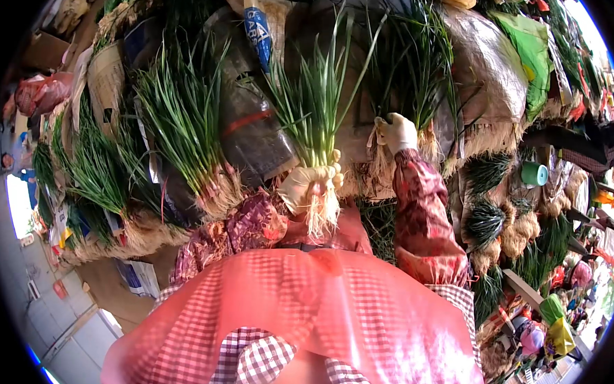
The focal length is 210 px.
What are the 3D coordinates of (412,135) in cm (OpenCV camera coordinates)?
(22.7, -12.1, 40.7)

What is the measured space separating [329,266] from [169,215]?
0.596 m

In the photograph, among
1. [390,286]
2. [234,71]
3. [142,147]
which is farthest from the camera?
[142,147]

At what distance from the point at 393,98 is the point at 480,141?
321mm

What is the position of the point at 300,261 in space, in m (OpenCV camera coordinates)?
(-0.008, 0.083, 0.245)

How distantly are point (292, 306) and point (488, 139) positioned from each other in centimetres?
69.4

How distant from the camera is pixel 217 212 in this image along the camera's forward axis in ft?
1.781

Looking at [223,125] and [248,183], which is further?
[248,183]

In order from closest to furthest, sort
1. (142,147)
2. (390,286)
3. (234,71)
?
(390,286)
(234,71)
(142,147)

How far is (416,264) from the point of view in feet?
0.902

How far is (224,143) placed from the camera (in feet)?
1.692

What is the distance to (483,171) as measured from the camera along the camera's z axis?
112.7cm

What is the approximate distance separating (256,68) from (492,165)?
5.268 feet

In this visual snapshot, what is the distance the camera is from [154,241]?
2.690ft

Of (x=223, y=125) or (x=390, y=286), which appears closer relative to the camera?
(x=390, y=286)

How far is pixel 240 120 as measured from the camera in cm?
48.9

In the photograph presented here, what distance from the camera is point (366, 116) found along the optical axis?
0.492 m

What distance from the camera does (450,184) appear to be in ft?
4.082

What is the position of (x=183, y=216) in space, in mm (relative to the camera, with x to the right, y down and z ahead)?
(-371, 74, 554)

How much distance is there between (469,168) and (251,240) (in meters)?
1.489

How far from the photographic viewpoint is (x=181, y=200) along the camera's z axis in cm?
54.5

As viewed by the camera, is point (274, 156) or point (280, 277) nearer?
point (280, 277)

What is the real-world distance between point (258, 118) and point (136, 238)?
738mm
